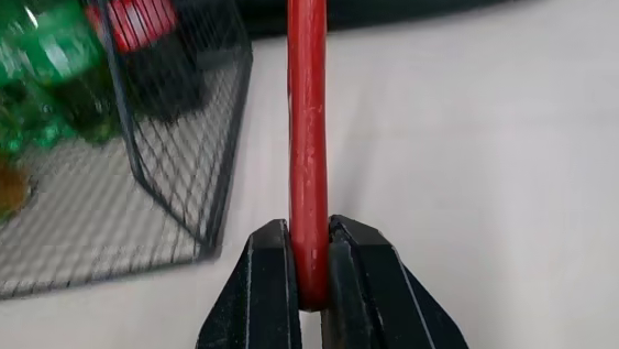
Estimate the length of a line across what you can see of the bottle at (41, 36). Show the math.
True size ≈ 5.3 cm
Edge pixels: (18, 49), (84, 15)
Apparent size = √((84 − 18)² + (49 − 15)²) = 74 px
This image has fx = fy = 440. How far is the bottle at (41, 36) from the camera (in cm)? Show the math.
Distance = focal length × true size / apparent size = 440 × 5.3 / 74 = 31.5 cm
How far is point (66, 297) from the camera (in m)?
0.23
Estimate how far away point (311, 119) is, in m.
0.09
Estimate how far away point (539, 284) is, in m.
0.16
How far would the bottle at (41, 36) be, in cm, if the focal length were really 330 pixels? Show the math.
Distance = focal length × true size / apparent size = 330 × 5.3 / 74 = 23.6 cm
